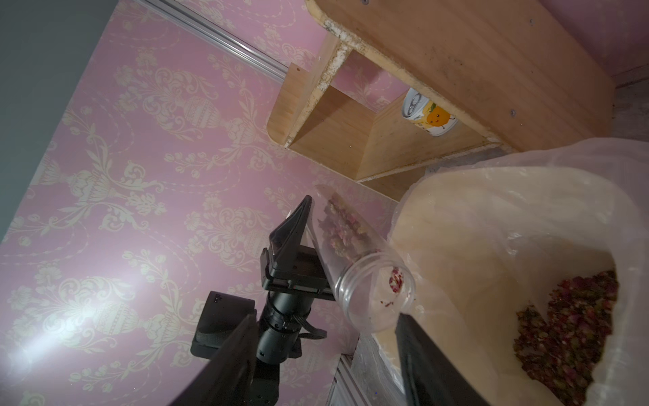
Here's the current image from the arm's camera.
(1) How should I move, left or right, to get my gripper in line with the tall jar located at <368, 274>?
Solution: Right.
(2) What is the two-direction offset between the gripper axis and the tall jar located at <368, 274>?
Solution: It's 3.0 centimeters right and 3.0 centimeters down in the gripper's frame.
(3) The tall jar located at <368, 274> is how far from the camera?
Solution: 16.3 centimeters or so.
